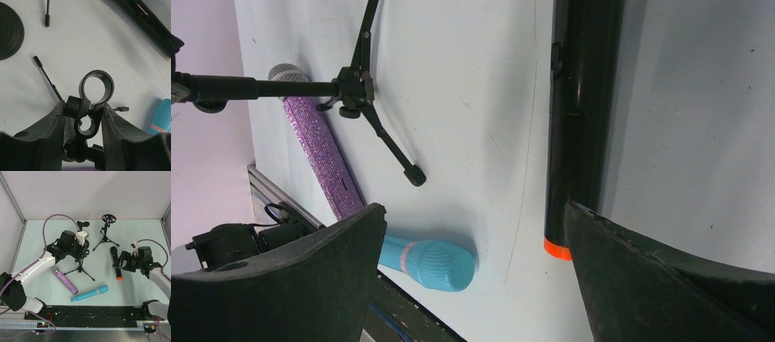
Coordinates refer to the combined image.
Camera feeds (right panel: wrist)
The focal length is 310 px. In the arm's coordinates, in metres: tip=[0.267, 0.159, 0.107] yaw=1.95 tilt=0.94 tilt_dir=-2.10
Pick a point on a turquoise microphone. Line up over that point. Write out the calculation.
Turquoise microphone: pixel (434, 264)
Spot straight below the gripper: (542, 183)
Error right in the picture: about -0.095 m
Error up in the picture: about -0.084 m
Picture right, in the arm's axes = (cos(yaw), sin(yaw)) = (cos(1.95), sin(1.95)) = (-0.370, 0.929)
Picture up, in the arm's axes = (-sin(yaw), cos(yaw)) = (-0.929, -0.370)
Move = error right * picture right + error up * picture up = -0.095 * (-0.370, 0.929) + (-0.084) * (-0.929, -0.370) = (0.113, -0.057) m
Goal = tip + move = (0.267, 0.159) + (0.113, -0.057) = (0.380, 0.102) m
Distance to move = sqrt(0.113^2 + (-0.057)^2) = 0.127 m
Lined up already (within 0.02 m)? 0.127 >= 0.02, so no
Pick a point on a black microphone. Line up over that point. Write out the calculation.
Black microphone: pixel (581, 106)
Spot straight below the gripper: (542, 183)
Error right in the picture: about 0.026 m
Error up in the picture: about 0.048 m
Picture right, in the arm's axes = (cos(yaw), sin(yaw)) = (cos(1.95), sin(1.95)) = (-0.370, 0.929)
Picture up, in the arm's axes = (-sin(yaw), cos(yaw)) = (-0.929, -0.370)
Move = error right * picture right + error up * picture up = 0.026 * (-0.370, 0.929) + 0.048 * (-0.929, -0.370) = (-0.054, 0.006) m
Goal = tip + move = (0.267, 0.159) + (-0.054, 0.006) = (0.213, 0.165) m
Distance to move = sqrt((-0.054)^2 + 0.006^2) = 0.054 m
Lined up already (within 0.02 m)? 0.054 >= 0.02, so no
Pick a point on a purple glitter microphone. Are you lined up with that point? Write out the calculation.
Purple glitter microphone: pixel (321, 153)
Spot straight below the gripper: (542, 183)
Error right in the picture: about -0.308 m
Error up in the picture: about -0.004 m
Picture right, in the arm's axes = (cos(yaw), sin(yaw)) = (cos(1.95), sin(1.95)) = (-0.370, 0.929)
Picture up, in the arm's axes = (-sin(yaw), cos(yaw)) = (-0.929, -0.370)
Move = error right * picture right + error up * picture up = -0.308 * (-0.370, 0.929) + (-0.004) * (-0.929, -0.370) = (0.118, -0.285) m
Goal = tip + move = (0.267, 0.159) + (0.118, -0.285) = (0.385, -0.126) m
Distance to move = sqrt(0.118^2 + (-0.285)^2) = 0.308 m
Lined up (within 0.02 m)? 0.308 >= 0.02, so no
